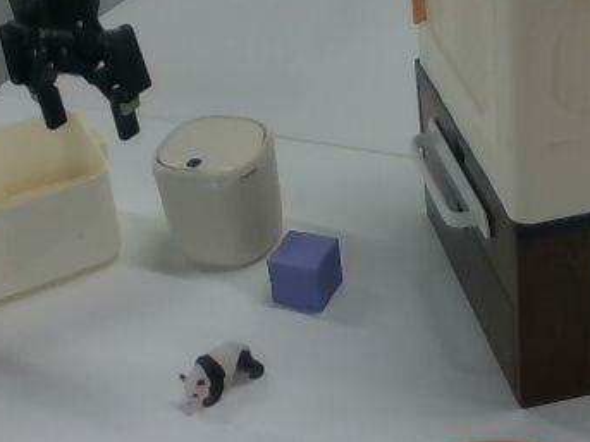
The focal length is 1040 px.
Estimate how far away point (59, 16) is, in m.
0.88
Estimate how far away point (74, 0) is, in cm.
87.8
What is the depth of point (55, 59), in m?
0.93
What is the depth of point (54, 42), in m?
0.92
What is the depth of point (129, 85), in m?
0.89
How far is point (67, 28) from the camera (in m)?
0.90
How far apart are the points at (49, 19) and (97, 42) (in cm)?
4.5
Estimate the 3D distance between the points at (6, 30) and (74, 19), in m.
0.10
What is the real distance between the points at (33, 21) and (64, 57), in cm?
4.3
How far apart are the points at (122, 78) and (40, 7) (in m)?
0.09
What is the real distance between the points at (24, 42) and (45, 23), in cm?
8.0
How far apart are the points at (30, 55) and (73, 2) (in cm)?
11.5
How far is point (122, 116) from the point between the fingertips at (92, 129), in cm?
5.7
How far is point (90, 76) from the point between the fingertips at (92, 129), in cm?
7.6
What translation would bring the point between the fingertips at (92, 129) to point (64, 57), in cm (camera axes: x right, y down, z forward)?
-1.2, -5.9, -6.0
